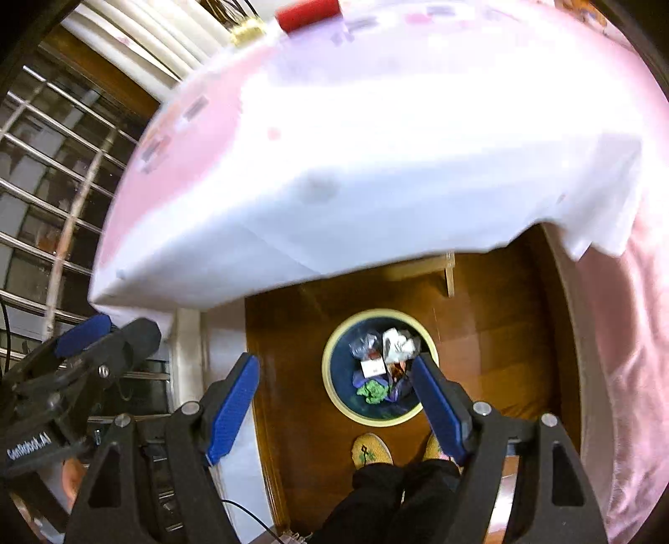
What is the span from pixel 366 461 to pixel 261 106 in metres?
0.79

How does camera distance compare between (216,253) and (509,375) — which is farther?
(509,375)

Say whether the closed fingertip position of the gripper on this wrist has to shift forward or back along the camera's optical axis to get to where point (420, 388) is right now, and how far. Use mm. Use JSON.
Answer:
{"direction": "back", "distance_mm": 30}

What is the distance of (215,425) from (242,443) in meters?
0.81

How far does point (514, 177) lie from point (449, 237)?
8.0 cm

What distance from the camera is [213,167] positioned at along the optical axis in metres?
0.17

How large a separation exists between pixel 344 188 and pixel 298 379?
775 mm

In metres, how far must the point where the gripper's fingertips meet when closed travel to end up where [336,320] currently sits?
0.68

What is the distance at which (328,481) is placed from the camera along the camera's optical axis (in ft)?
2.25

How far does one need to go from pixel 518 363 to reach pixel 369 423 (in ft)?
1.52

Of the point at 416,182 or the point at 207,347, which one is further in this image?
the point at 207,347

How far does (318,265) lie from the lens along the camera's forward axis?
0.747 feet

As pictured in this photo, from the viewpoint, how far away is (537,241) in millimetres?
472

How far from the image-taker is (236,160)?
0.16 meters

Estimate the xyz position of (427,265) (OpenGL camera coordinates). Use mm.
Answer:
(222, 54, -592)

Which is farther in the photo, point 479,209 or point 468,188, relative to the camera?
point 479,209

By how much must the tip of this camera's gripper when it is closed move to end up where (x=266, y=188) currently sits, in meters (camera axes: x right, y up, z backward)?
(-0.041, 0.095, -0.010)

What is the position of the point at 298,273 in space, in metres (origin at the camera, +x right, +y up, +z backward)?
(-0.035, 0.014, -0.243)

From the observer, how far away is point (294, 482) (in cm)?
72.3

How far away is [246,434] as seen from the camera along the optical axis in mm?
717

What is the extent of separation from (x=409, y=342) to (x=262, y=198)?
48.0 centimetres

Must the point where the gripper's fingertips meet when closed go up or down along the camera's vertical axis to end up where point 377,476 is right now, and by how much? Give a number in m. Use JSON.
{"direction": "down", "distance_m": 0.447}

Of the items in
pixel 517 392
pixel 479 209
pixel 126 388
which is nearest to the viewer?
pixel 479 209

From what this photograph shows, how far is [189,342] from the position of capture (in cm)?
61.9

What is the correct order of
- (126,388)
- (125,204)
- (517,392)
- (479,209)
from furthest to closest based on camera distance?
1. (517,392)
2. (126,388)
3. (125,204)
4. (479,209)

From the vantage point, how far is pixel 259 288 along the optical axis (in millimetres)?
269

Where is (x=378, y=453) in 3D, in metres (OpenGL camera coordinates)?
(0.125, -0.474, -0.619)
